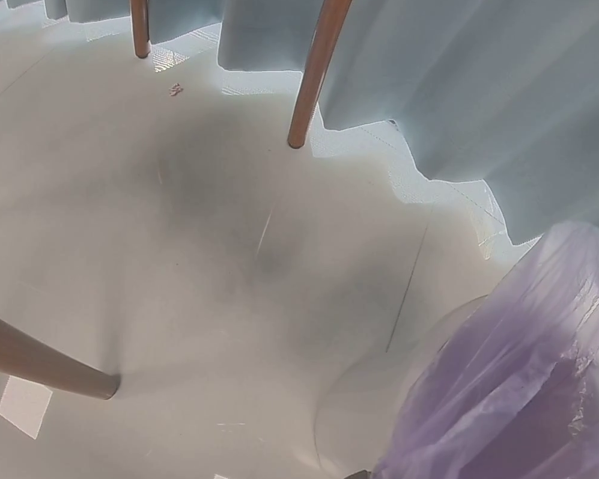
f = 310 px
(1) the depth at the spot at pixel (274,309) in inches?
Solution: 15.3 inches
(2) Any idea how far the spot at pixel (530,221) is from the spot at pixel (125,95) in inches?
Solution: 28.3 inches
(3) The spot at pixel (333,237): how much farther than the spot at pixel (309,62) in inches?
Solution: 2.8 inches
